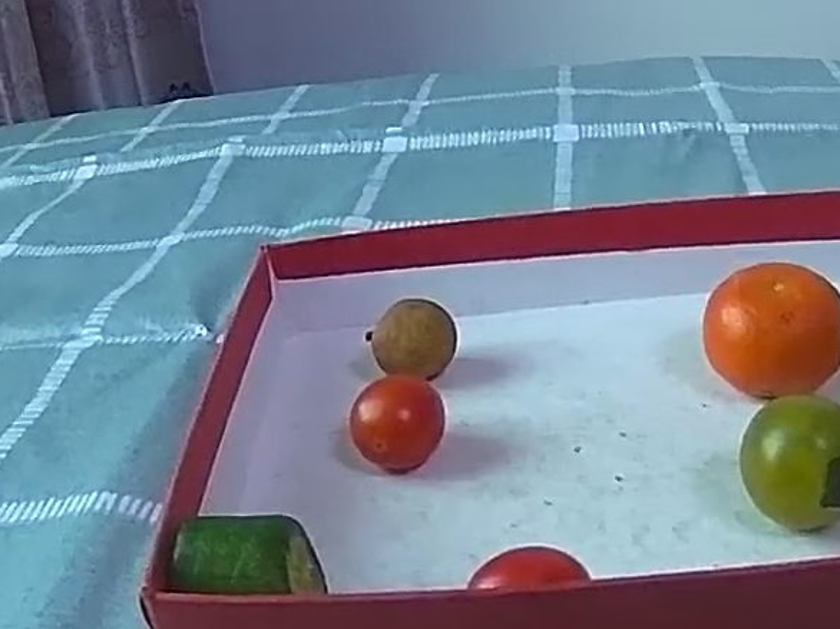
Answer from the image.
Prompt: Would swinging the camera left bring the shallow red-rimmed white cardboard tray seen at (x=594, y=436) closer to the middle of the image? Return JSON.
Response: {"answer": "no"}

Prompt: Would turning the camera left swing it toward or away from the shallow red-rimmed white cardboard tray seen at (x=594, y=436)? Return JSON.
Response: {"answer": "away from"}

